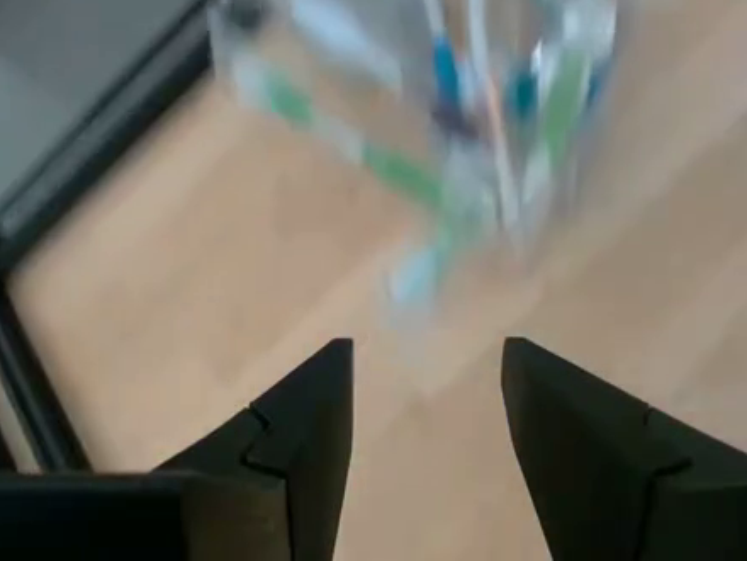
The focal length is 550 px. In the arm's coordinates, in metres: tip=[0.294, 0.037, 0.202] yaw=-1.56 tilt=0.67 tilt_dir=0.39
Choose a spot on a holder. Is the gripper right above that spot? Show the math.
Holder: pixel (464, 196)
Where the gripper would land: (504, 391)
Gap right in the picture ≈ -0.017 m
Gap up in the picture ≈ 0.117 m
Picture right, in the arm's axes = (cos(yaw), sin(yaw)) = (cos(-1.56), sin(-1.56)) = (0.011, -1.000)
Picture up, in the arm's axes = (-sin(yaw), cos(yaw)) = (1.000, 0.011)
Move = gap right · picture right + gap up · picture up = -0.017 · (0.011, -1.000) + 0.117 · (1.000, 0.011) = (0.117, 0.018) m
Goal = tip + move = (0.294, 0.037) + (0.117, 0.018) = (0.411, 0.055) m
Distance to move = √(0.117² + 0.018²) = 0.118 m
Lined up (within 0.02 m)? 0.118 ≥ 0.02, so no
